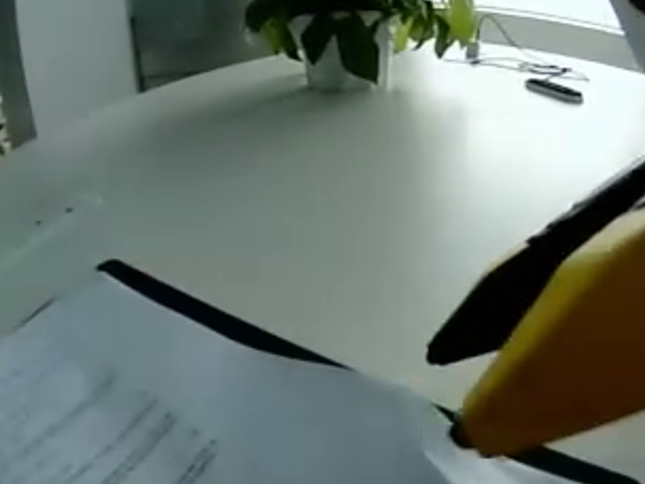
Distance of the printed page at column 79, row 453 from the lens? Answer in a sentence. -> The camera is separated from the printed page at column 79, row 453 by 14.0 cm.
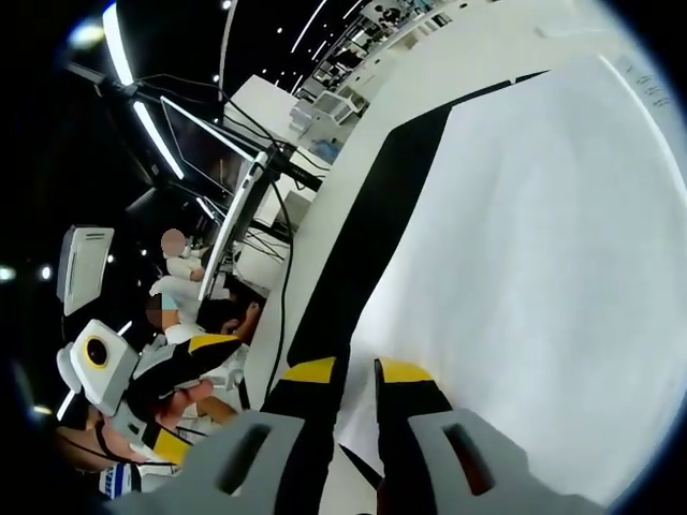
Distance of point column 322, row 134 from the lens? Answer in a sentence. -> The camera is separated from point column 322, row 134 by 327.9 cm.
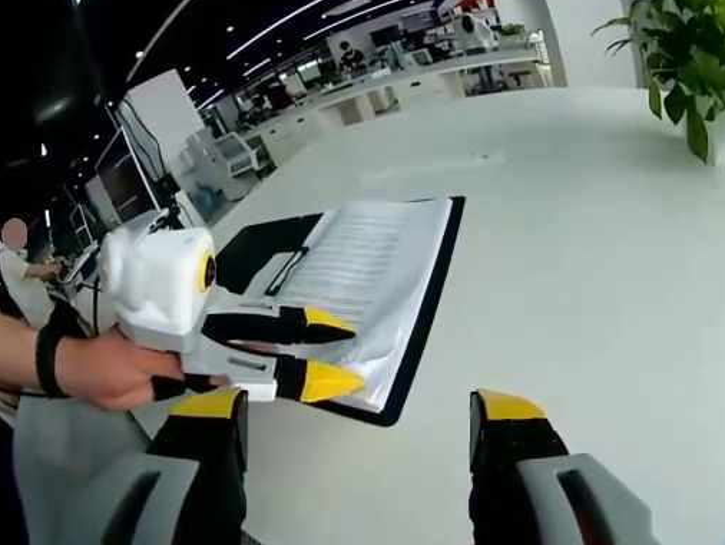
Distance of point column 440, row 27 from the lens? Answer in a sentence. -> The camera is separated from point column 440, row 27 by 355.1 cm.
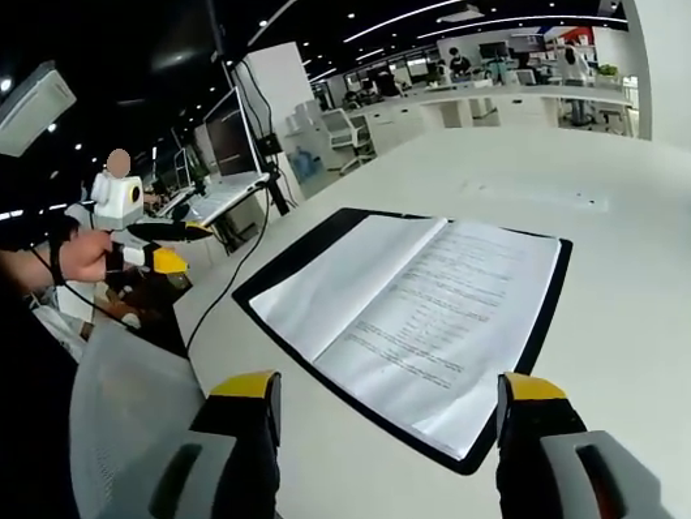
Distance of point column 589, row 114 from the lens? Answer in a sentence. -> The camera is separated from point column 589, row 114 by 237.8 cm.
